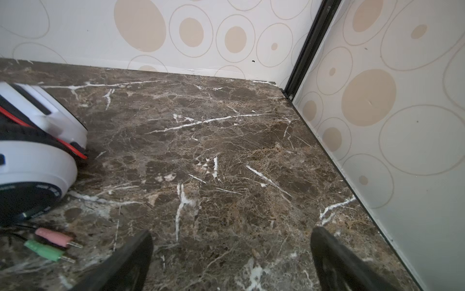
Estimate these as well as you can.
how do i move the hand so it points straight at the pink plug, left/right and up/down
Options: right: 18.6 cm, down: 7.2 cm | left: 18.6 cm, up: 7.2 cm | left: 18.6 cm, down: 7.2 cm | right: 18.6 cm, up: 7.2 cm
left: 18.6 cm, down: 7.2 cm

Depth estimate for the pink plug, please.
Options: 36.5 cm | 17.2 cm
17.2 cm

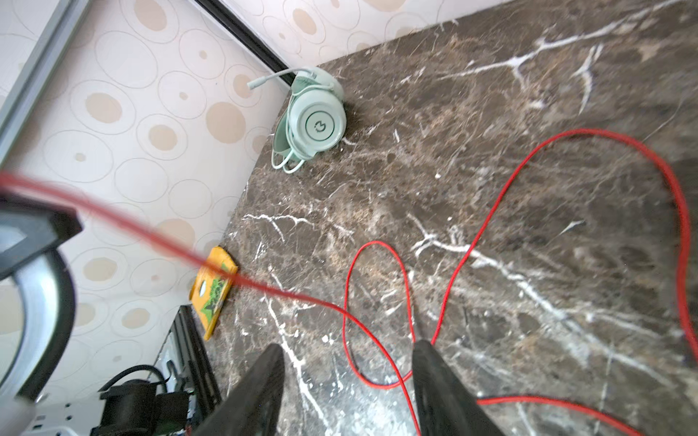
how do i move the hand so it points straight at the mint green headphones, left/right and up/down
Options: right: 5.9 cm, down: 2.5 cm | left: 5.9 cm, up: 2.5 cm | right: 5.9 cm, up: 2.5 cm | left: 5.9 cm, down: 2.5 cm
left: 5.9 cm, up: 2.5 cm

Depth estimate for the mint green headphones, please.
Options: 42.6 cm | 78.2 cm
42.6 cm

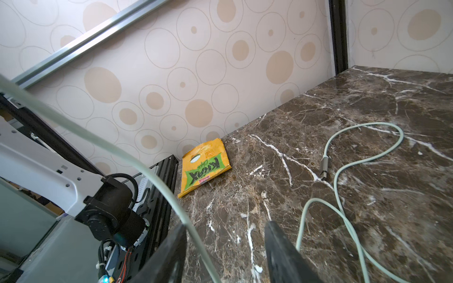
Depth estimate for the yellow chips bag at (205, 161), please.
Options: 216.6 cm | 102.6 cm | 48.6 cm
48.6 cm

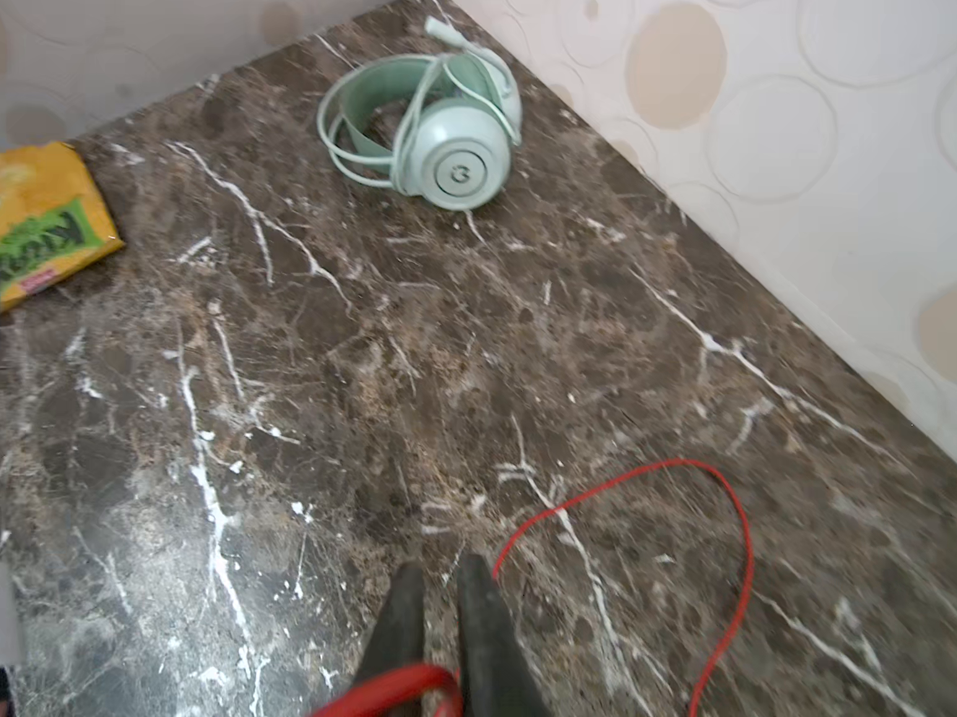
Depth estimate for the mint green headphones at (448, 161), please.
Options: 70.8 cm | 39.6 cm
39.6 cm

